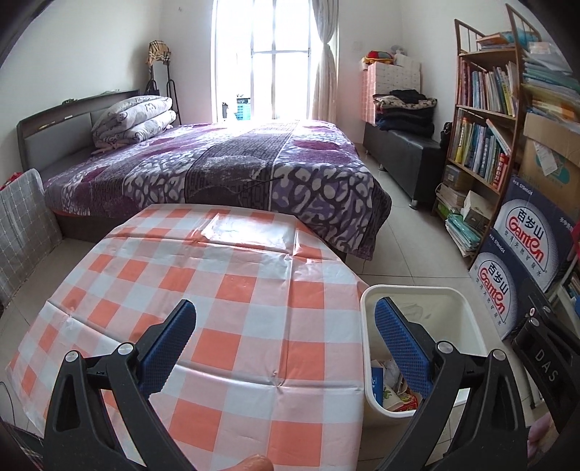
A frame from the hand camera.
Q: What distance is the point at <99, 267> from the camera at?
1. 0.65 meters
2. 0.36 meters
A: 2.
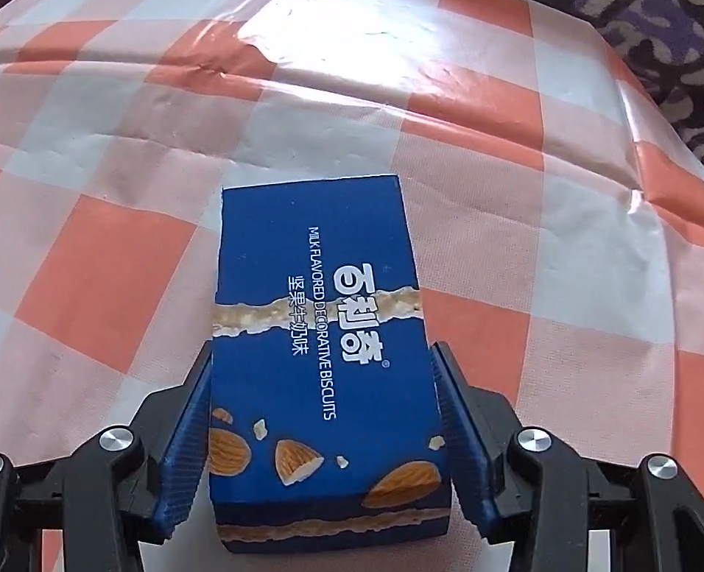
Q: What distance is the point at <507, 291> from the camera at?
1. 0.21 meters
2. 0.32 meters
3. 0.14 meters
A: 3.
